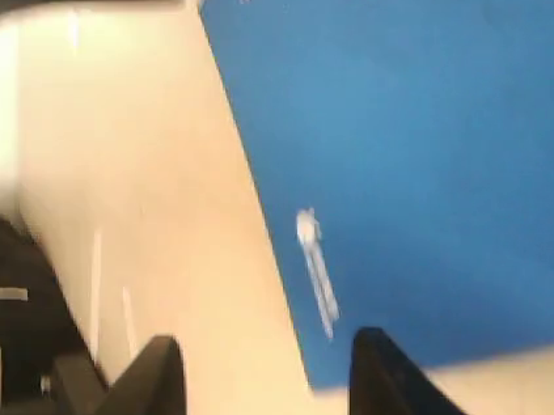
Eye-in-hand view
Quick one: depth of the point at (435, 177)? Give it in mm. A rough figure will do.
Answer:
153 millimeters
Quick one: depth of the point at (321, 156)? Give it in mm. A rough figure will do.
Answer:
190 millimeters
Quick one: depth of the point at (147, 263)? Give it in mm. A rough figure will do.
Answer:
375 millimeters
Quick one: depth of the point at (208, 181)? Give it in mm. A rough figure will do.
Answer:
299 millimeters
Quick one: depth of the point at (224, 46)? Give it in mm. A rough figure will do.
Answer:
239 millimeters
Quick one: depth of the point at (448, 314)? Give it in mm. A rough figure will do.
Answer:
152 millimeters
What is the distance between the camera and the point at (445, 96)? Give it in mm. A rough figure will do.
Answer:
149 millimeters
